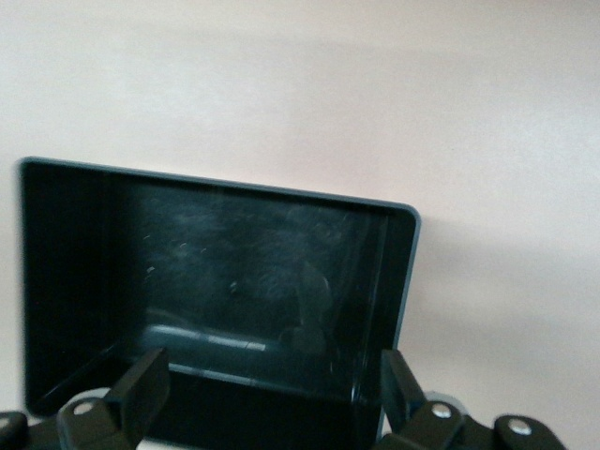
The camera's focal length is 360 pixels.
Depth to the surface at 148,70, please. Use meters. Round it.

The camera is 0.37 meters from the surface at 148,70.

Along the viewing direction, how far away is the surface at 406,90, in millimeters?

I'd say 342 millimeters.

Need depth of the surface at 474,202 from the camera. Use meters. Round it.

Maybe 0.35 meters.

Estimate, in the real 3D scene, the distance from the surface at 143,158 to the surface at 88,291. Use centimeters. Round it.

I'd say 16 centimeters.

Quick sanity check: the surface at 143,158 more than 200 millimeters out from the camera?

yes

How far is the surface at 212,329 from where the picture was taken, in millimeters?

The depth is 406 millimeters.

